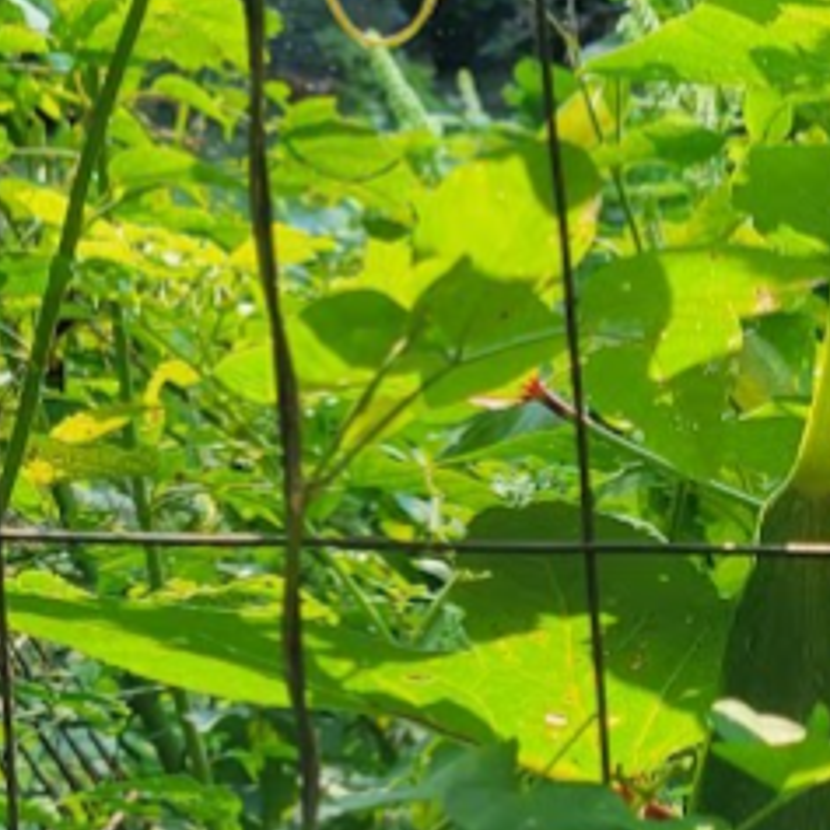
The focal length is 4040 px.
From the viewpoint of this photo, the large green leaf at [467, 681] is 759 millimetres away.
